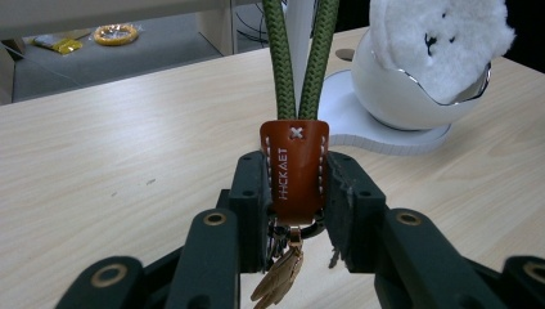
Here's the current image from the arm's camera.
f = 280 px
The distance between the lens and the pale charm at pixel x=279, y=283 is 9 centimeters.
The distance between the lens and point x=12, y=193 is 24 centimeters.
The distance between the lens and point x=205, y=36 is 202 centimeters.
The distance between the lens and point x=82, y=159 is 28 centimeters.
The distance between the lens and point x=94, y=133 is 31 centimeters.
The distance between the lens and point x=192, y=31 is 211 centimeters.
